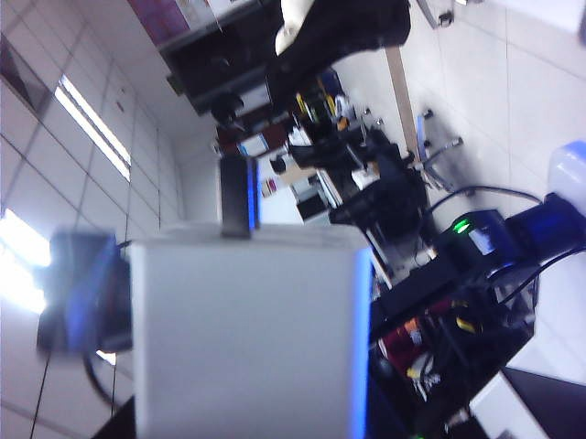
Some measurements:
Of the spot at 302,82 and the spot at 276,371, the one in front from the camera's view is the spot at 276,371.
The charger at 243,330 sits 0.08m from the camera.
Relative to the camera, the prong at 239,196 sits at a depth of 0.08m.
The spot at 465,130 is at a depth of 2.44m.
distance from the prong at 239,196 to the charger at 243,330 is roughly 0.03m
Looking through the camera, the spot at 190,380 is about 0.08m away.
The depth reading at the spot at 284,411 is 0.08m.
